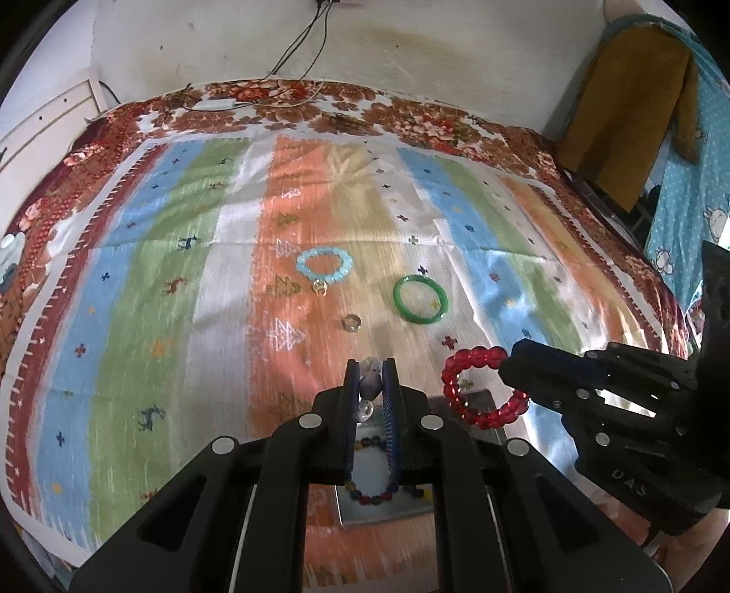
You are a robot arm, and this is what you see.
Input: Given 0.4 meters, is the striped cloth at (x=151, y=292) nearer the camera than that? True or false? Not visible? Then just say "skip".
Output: true
